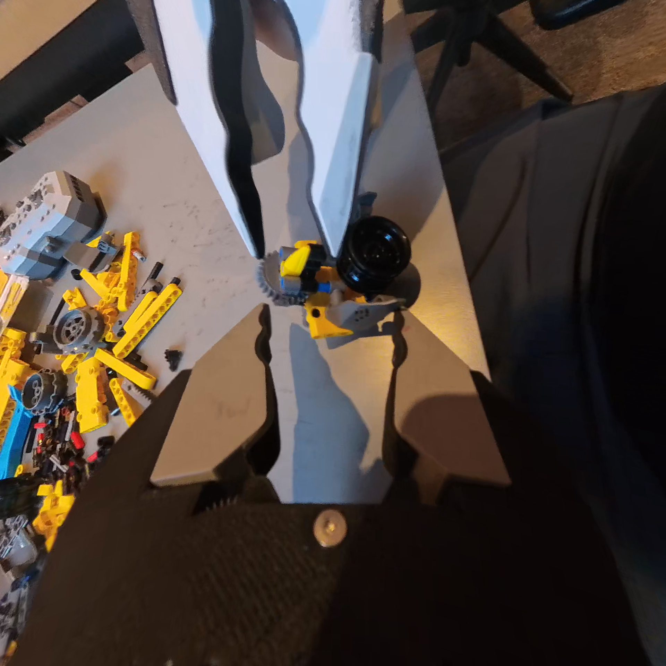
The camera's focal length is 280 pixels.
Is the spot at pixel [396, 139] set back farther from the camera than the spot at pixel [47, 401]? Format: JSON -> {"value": false}
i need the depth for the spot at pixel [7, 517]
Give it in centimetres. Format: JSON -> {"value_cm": 20.9}
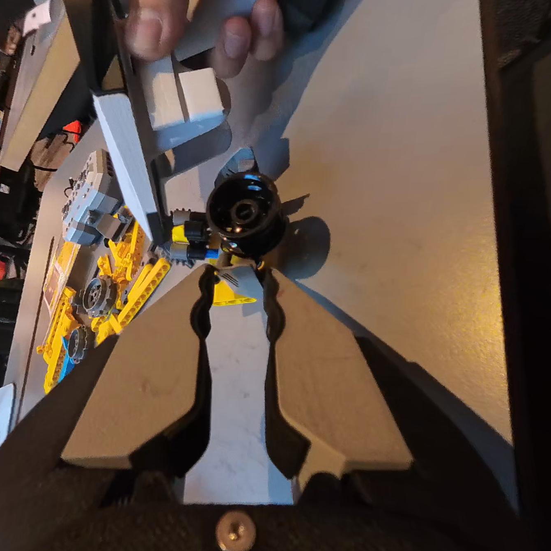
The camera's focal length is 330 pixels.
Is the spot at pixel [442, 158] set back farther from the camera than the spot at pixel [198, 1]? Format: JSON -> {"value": false}
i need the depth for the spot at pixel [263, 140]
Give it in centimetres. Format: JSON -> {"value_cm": 20.6}
